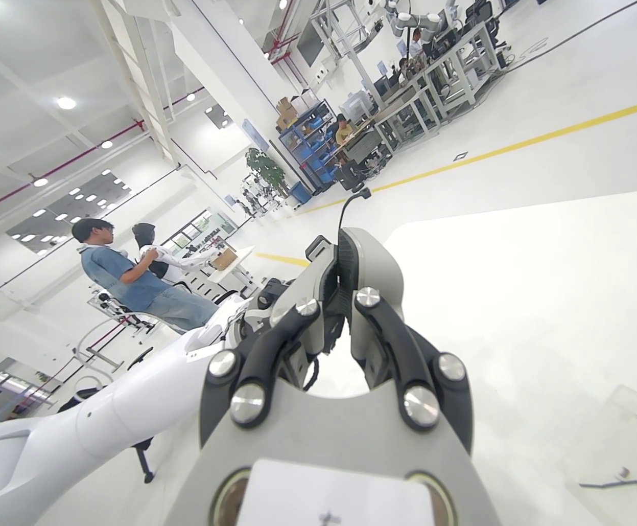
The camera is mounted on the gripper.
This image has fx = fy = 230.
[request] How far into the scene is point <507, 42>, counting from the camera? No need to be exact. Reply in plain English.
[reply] 335cm, roughly.
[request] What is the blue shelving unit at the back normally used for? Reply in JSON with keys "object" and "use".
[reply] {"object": "blue shelving unit", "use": "storing boxes, parts and supplies"}
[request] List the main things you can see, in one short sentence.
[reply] I can see a gripper, a white robot arm, a white table, a person in a blue shirt, a plant, shelves with boxes and some workbenches.
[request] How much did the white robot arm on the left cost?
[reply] I can't tell the robot arm's price from a photo.
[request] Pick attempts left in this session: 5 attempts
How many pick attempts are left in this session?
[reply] There are 5 attempts left in this session.
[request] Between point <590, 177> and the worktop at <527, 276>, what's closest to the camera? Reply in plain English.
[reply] Closer: the worktop at <527, 276>
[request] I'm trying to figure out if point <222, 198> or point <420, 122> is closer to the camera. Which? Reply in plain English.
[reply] Point <420, 122> is the nearer one.
